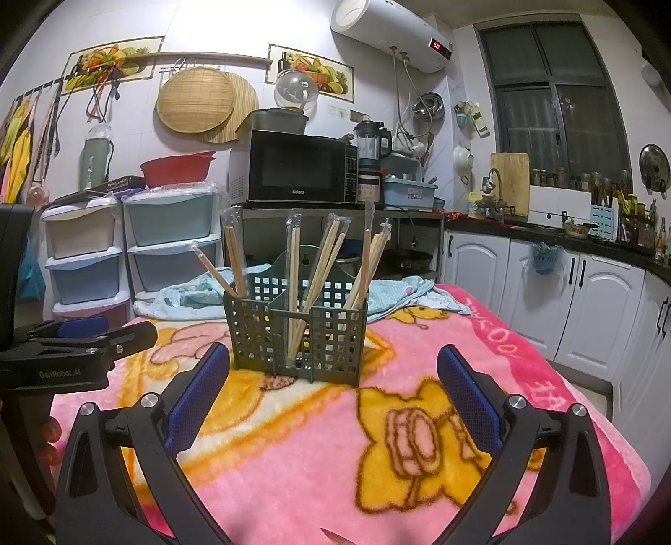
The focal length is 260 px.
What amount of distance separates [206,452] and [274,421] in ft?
0.267

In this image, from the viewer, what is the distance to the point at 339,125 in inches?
52.41

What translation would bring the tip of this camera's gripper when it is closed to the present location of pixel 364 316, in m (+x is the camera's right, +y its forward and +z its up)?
(0.033, 0.146, -0.008)

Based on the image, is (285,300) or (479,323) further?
(479,323)

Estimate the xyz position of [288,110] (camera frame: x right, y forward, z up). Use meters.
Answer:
(-0.159, 0.781, 0.594)

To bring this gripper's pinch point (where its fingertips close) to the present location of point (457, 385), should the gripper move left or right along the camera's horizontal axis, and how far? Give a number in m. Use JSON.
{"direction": "right", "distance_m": 0.049}

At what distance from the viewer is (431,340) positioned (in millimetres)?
407

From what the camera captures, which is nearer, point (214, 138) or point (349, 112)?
point (214, 138)

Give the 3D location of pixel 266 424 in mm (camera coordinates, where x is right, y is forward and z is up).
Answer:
(-69, 230, -156)

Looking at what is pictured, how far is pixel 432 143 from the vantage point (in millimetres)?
1625

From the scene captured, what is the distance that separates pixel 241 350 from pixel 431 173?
6.027 ft

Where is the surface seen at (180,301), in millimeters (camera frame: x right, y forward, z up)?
(-341, 501, -59)

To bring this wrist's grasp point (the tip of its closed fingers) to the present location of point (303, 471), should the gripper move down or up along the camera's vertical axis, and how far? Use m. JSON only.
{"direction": "down", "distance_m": 0.134}

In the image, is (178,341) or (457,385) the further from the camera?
(178,341)

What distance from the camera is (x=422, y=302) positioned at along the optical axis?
1.858ft

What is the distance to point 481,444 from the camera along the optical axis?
0.062 metres

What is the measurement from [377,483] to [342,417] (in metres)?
0.091

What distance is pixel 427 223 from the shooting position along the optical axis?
151.4 cm

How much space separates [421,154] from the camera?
1441 mm

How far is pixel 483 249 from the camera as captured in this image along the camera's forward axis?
4.082 feet

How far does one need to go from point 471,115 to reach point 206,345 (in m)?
2.182

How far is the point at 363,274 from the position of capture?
0.262 metres

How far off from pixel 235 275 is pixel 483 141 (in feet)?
6.824

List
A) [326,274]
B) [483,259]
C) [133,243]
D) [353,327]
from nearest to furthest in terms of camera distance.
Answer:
[353,327], [326,274], [133,243], [483,259]

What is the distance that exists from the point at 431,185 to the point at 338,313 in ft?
4.376

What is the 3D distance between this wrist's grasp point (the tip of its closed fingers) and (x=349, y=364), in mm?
182

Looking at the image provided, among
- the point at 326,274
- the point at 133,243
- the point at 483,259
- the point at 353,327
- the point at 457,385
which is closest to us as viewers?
the point at 457,385
